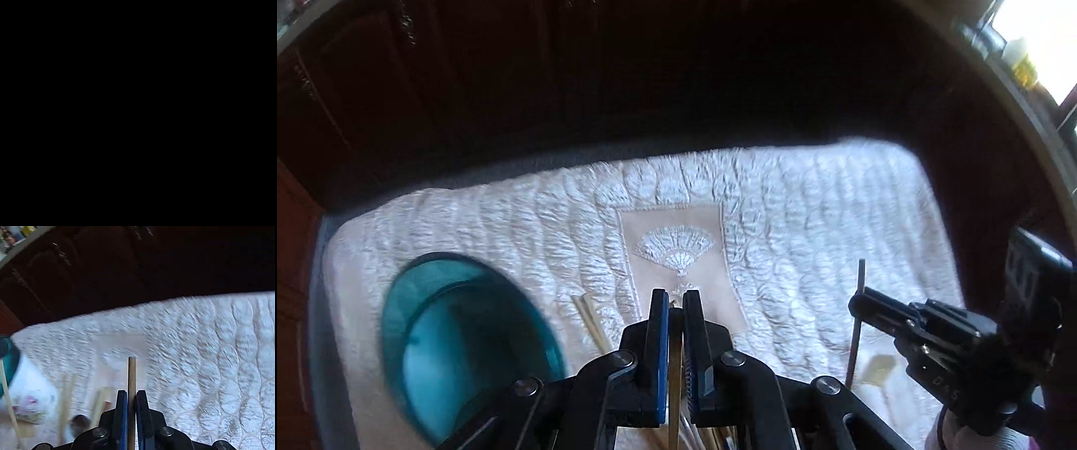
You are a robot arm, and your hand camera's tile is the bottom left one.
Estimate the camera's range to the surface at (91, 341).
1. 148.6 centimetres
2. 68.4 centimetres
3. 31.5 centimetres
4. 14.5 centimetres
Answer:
3
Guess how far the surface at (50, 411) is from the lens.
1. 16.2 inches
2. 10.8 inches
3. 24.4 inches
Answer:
2
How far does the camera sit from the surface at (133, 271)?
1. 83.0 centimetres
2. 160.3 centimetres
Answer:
1
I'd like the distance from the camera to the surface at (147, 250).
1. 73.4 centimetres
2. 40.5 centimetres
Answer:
1
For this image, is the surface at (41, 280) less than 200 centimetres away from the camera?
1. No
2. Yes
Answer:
2
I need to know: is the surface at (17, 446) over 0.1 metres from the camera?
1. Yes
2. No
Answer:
1
